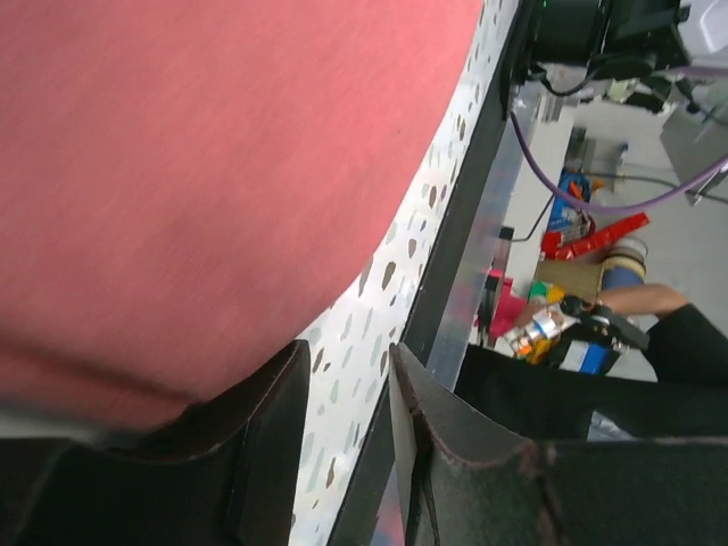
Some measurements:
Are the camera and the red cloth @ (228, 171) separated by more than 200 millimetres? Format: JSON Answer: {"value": false}
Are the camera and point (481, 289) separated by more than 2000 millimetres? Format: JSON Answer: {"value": false}
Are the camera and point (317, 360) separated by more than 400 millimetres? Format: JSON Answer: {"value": false}
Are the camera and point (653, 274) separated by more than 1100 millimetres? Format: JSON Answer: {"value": true}
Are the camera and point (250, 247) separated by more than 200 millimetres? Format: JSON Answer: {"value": false}
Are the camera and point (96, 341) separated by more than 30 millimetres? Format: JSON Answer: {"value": true}
